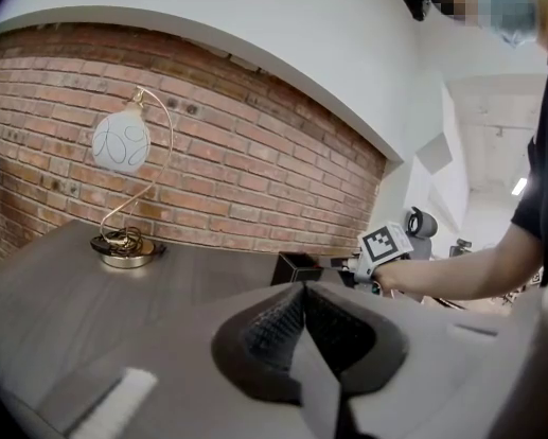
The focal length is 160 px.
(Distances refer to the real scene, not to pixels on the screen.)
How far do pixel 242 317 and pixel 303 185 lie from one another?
639 millimetres

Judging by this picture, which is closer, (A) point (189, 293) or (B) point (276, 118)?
(A) point (189, 293)

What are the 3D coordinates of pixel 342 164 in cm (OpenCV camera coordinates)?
(33.9, -27.1, 71.5)

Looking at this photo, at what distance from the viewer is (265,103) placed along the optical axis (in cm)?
50.9

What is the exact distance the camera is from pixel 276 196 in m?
0.63

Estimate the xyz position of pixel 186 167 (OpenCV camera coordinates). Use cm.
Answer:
(-29.0, -16.5, 48.1)

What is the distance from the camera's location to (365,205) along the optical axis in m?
0.85

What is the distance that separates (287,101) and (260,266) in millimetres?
635

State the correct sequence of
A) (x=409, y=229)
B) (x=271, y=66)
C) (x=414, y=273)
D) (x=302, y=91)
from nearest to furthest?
(x=414, y=273), (x=271, y=66), (x=302, y=91), (x=409, y=229)

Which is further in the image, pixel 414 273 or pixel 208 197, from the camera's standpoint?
pixel 208 197

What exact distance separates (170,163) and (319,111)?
62.5 cm

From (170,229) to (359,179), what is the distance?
91.1 centimetres

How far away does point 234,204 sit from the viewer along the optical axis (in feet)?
1.89

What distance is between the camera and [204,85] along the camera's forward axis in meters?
0.42

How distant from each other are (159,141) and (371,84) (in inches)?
35.34

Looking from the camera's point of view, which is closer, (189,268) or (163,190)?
(189,268)

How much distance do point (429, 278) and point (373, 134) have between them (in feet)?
2.27

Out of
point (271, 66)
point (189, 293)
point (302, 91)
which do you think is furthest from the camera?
point (302, 91)

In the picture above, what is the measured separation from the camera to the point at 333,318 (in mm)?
78

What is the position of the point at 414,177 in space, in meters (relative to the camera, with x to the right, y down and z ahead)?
(0.841, -0.242, 0.718)

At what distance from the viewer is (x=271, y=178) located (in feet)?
1.98

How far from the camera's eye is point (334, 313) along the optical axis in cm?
7.7

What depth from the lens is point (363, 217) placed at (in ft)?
2.88
